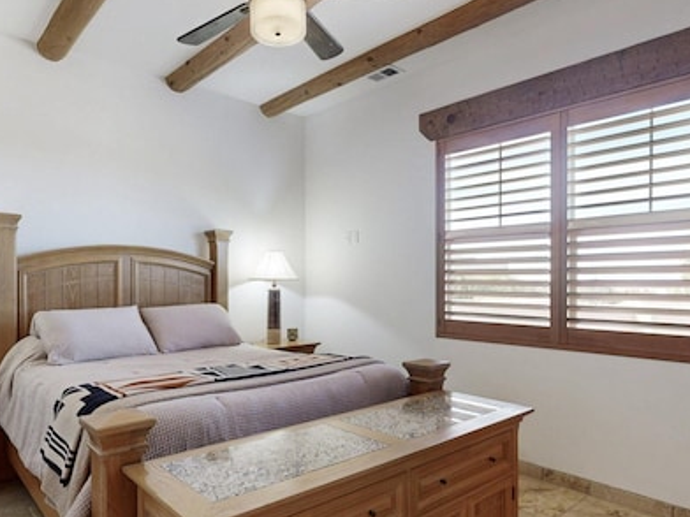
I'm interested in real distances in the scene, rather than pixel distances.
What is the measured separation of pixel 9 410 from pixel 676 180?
12.7 feet

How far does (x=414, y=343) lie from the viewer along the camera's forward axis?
406cm

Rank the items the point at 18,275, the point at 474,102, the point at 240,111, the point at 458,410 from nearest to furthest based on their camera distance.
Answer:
the point at 458,410 → the point at 18,275 → the point at 474,102 → the point at 240,111

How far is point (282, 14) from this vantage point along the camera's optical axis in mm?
2057

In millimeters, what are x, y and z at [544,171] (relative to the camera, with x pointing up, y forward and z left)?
(558, 3443, -1269)

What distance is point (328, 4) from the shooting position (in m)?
3.04

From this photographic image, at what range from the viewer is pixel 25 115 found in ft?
10.7

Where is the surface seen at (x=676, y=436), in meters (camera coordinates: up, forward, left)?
(-0.97, 2.86, -1.75)

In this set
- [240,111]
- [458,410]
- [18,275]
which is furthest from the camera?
[240,111]

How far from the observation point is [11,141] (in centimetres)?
317

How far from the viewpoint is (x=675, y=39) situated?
294 centimetres

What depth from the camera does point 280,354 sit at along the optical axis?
3170 mm

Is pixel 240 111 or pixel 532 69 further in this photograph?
pixel 240 111

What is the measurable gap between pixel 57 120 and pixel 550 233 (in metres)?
3.48

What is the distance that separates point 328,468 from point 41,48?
3406 millimetres

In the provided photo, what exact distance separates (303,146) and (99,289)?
2533 mm

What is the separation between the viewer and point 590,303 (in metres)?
3.20

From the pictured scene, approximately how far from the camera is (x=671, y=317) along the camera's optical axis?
2914mm

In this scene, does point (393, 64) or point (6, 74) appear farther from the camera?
point (393, 64)

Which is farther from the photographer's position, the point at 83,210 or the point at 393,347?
the point at 393,347

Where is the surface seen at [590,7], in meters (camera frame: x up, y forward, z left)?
(1.48, 3.23, -1.43)

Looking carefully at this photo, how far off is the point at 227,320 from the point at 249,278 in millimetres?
851

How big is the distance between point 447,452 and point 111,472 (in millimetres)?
1163
